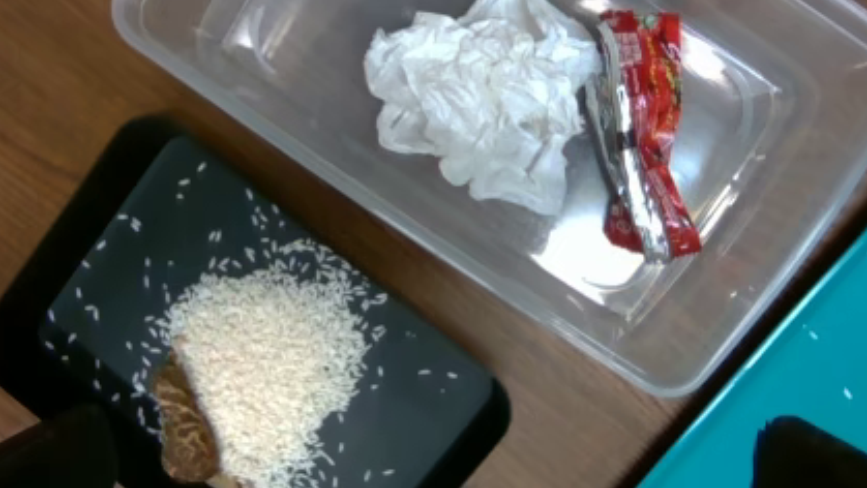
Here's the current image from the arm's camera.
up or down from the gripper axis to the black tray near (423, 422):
down
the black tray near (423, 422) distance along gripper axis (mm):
237
